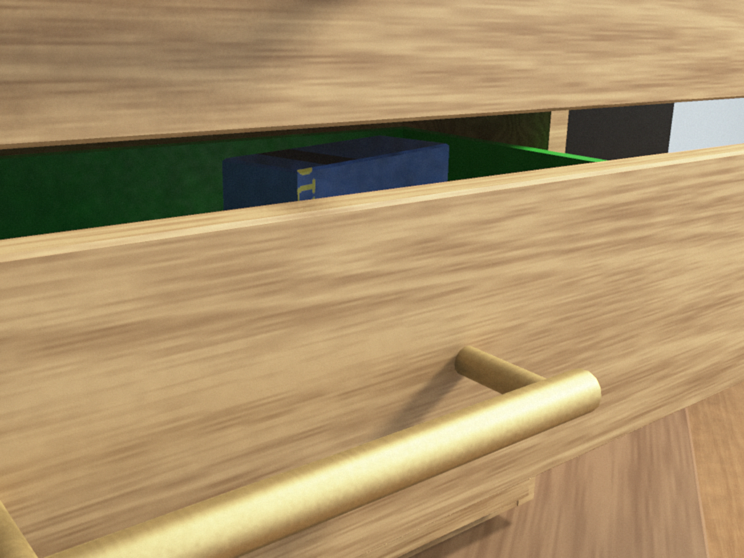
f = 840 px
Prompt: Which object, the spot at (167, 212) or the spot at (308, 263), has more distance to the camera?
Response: The spot at (167, 212)

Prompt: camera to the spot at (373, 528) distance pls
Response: About 21cm

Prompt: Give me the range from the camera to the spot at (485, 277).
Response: About 22cm

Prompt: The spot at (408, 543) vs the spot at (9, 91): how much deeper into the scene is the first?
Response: About 24cm

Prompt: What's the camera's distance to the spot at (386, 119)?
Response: About 20cm

